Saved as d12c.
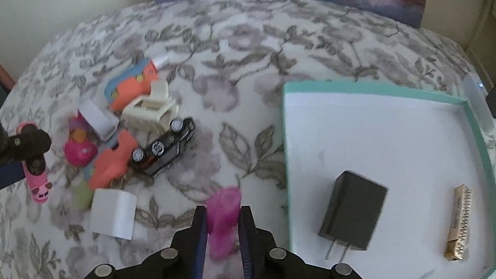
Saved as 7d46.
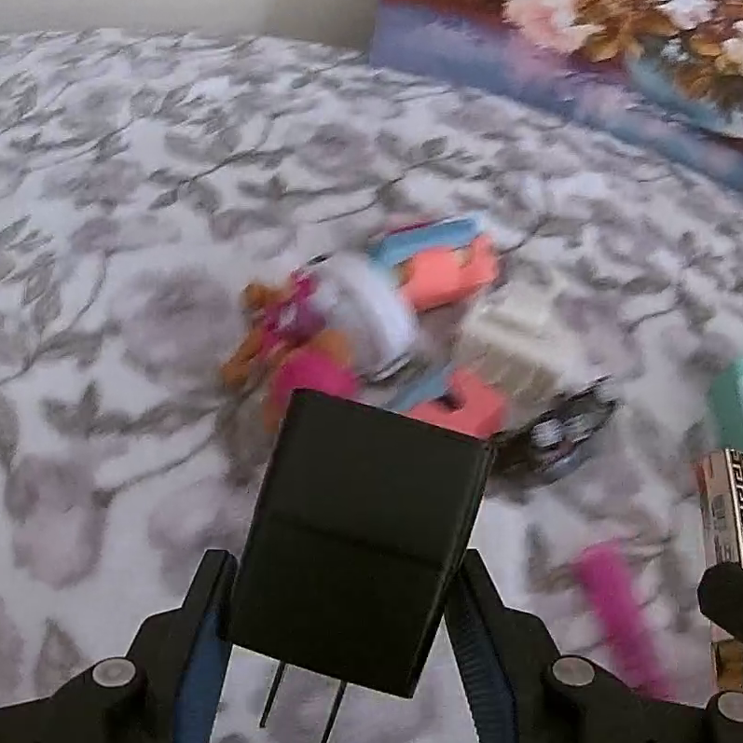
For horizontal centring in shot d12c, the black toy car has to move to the right.
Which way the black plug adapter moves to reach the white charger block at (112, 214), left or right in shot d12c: left.
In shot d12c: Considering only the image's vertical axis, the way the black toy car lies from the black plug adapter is up.
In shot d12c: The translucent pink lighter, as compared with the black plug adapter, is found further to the left in the image.
